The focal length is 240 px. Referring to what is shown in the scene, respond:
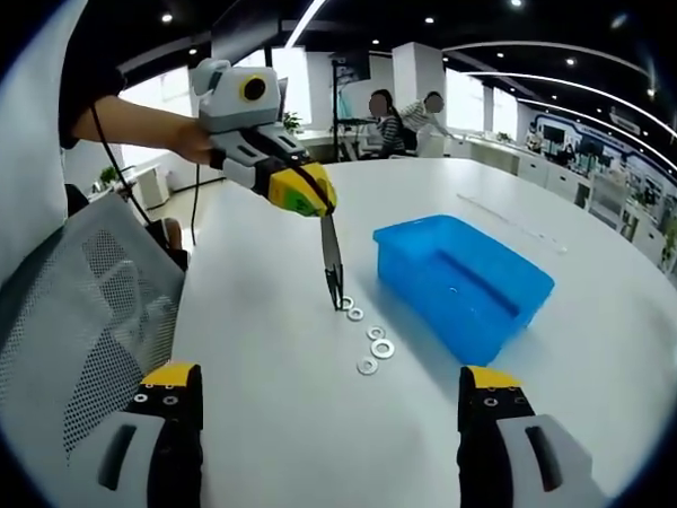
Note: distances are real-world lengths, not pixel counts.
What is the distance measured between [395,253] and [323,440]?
168 millimetres

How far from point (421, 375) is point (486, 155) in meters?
3.430

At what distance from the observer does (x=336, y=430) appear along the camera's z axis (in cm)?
12.5

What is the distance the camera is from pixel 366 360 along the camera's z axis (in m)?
0.174

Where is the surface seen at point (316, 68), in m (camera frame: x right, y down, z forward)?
(-0.383, -3.484, 3.455)

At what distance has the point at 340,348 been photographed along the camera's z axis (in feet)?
0.610

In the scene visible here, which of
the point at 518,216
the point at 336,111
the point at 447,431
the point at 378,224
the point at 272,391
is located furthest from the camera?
the point at 336,111

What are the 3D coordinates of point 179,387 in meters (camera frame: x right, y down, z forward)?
(-0.065, 0.055, 0.070)

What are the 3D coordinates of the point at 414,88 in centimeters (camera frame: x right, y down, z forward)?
(137.0, -296.0, 335.3)

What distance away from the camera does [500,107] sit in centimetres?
434.7

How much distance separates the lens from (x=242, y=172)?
0.172m

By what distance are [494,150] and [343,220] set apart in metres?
3.310

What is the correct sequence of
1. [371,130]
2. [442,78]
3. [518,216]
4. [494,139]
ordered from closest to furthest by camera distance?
[518,216]
[371,130]
[442,78]
[494,139]

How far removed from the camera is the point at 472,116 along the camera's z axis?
436.3cm

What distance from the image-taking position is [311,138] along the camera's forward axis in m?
2.132

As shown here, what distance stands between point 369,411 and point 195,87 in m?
0.306

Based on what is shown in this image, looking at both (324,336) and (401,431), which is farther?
(324,336)

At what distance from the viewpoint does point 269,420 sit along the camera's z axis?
130 mm

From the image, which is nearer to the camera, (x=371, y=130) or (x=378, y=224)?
(x=378, y=224)

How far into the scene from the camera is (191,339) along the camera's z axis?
0.188 m

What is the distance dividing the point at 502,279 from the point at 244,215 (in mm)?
446

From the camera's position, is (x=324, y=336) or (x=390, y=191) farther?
(x=390, y=191)

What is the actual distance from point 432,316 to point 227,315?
197mm
